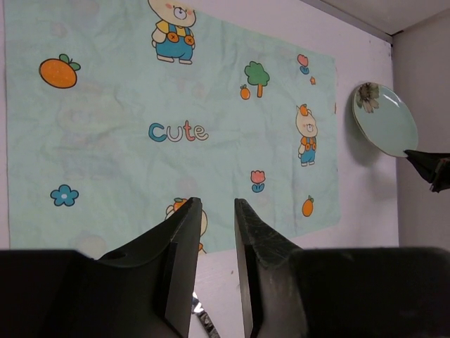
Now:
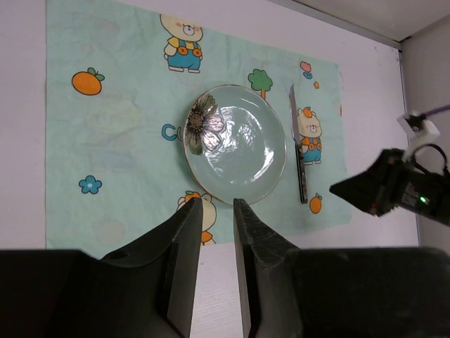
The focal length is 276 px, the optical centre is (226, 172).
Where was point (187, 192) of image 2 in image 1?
[176, 200]
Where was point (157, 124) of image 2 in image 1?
[144, 123]
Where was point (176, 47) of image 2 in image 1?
[165, 33]
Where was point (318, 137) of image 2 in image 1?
[314, 137]
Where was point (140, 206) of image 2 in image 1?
[124, 218]
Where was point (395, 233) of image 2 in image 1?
[379, 232]
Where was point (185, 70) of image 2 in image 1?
[176, 60]
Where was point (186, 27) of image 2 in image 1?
[177, 9]
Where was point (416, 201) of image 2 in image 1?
moved
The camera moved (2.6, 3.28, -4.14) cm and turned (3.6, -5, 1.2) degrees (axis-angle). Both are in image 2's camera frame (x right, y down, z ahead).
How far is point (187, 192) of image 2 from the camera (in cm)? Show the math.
In image 1: (176, 200)
Lens distortion: small
With the camera's turn undone = (176, 200) rotated by (-3.6, 5, -1.2) degrees = (201, 218)
Disparity in y = 218 - 192 = 26 px
Pixels from centre = 218 - 172 = 46 px
Depth = (focal length × move down - pixels from centre × move ahead) / disparity = (276 × 3.28 - 46 × (-4.14)) / 26 = (905.28 - (-190.44)) / 26 = 1095.72 / 26 = 42.1 cm
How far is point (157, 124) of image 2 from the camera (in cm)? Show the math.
In image 1: (144, 123)
Lens distortion: small
With the camera's turn undone = (144, 123) rotated by (-3.6, 5, -1.2) degrees = (169, 143)
Disparity in y = 143 - 124 = 19 px
Pixels from centre = 143 - 172 = -29 px
Depth = (focal length × move down - pixels from centre × move ahead) / disparity = (276 × 3.28 - (-29) × (-4.14)) / 19 = (905.28 - 120.06) / 19 = 785.22 / 19 = 41.3 cm
